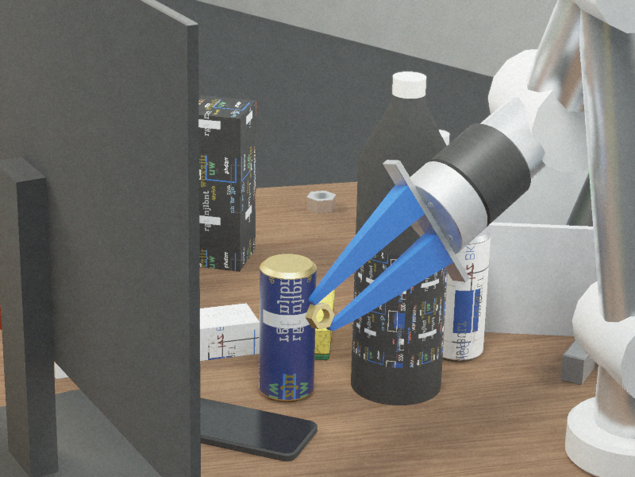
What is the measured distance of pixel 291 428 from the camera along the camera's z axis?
1.52 metres

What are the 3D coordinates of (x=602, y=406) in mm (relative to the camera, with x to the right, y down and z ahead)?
(251, 148, 1472)

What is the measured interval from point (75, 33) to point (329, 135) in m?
3.01

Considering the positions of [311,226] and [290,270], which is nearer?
[290,270]

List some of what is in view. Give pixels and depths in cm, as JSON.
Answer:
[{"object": "can", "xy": [286, 327], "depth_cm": 155.1}, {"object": "bottle", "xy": [417, 315], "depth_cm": 155.2}]

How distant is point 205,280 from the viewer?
72.68 inches

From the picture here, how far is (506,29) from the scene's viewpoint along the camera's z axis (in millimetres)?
4657

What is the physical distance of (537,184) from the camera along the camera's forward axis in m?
1.88

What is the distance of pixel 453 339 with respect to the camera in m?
1.66

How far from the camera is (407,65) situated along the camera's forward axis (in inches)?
189.70

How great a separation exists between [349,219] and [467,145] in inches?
25.05

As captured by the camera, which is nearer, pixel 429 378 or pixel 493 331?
pixel 429 378

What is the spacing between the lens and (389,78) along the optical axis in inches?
184.96

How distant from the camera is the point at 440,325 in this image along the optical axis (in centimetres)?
157.7

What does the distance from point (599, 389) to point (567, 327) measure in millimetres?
261

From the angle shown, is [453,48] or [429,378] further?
[453,48]

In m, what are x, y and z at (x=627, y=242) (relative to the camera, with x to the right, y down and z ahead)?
(0.258, 0.004, 1.388)

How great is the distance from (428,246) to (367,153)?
0.528 feet
